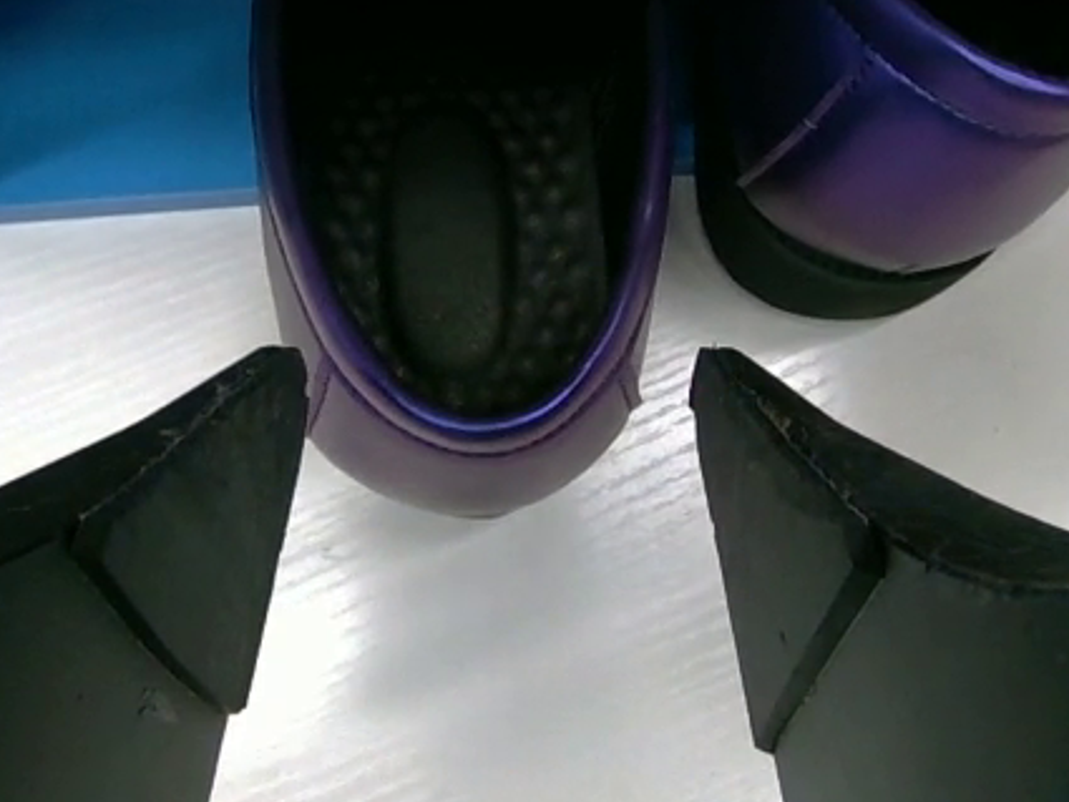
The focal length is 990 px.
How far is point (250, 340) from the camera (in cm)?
25.6
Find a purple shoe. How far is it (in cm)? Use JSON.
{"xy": [464, 101], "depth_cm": 22.8}
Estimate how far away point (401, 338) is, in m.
0.216
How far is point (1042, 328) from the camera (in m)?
0.267
